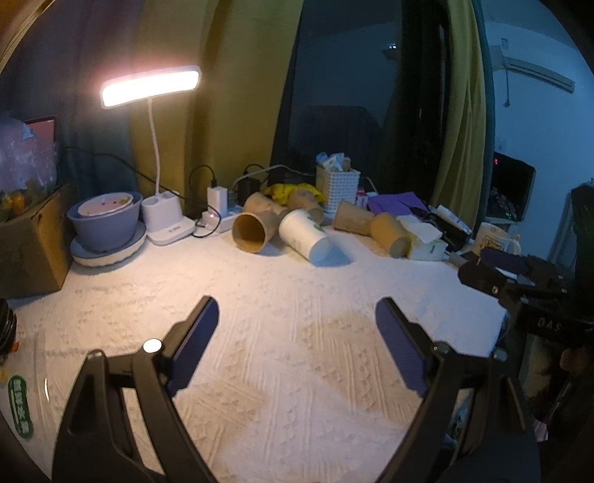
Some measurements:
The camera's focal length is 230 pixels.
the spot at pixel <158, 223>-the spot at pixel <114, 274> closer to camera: spot at pixel <114, 274>
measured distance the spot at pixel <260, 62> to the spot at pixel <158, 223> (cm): 41.4
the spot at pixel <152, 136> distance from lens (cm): 33.9
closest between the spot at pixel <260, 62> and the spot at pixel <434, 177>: spot at pixel <260, 62>
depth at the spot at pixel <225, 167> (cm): 49.1
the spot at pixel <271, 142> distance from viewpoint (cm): 53.4
